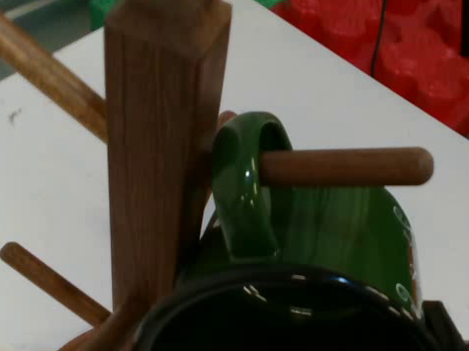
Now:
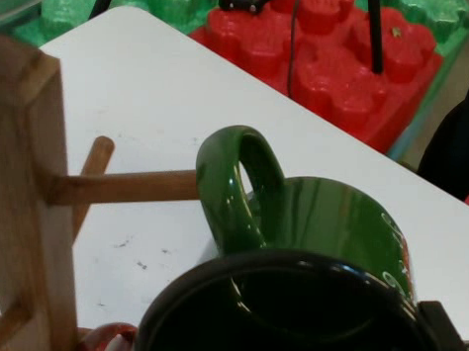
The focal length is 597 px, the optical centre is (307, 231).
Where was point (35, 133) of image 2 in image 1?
[202, 96]
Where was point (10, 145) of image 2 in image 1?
[171, 110]
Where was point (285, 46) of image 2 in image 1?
[368, 26]
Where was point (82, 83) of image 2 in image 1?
hidden
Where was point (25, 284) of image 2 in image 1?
[149, 275]
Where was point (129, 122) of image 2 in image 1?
hidden
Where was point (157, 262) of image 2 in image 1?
hidden
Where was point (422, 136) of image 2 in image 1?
out of view
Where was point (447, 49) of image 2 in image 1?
out of view
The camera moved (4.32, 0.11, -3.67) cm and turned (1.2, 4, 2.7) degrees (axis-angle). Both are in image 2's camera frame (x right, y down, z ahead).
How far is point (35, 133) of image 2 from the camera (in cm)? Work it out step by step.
Match in image 1: (202, 96)
Lens distortion: small
Corrected for the turn = (202, 96) rotated by (-1.2, -4, -2.7) degrees = (153, 113)
Parallax in x = 153 - 35 = 118 px
Pixels from centre = 153 - 307 = -154 px
Depth = (focal length * move right - pixels from centre * move ahead) / parallax = (597 * 4.32 - (-154) * (-3.67)) / 118 = (2579.04 - 565.18) / 118 = 2013.86 / 118 = 17.1 cm
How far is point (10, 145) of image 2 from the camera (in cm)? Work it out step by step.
Match in image 1: (171, 110)
Lens distortion: small
Corrected for the turn = (171, 110) rotated by (-1.2, -4, -2.7) degrees = (122, 128)
Parallax in x = 122 - 10 = 112 px
Pixels from centre = 122 - 307 = -185 px
Depth = (focal length * move right - pixels from centre * move ahead) / parallax = (597 * 4.32 - (-185) * (-3.67)) / 112 = (2579.04 - 678.95) / 112 = 1900.09 / 112 = 17.0 cm
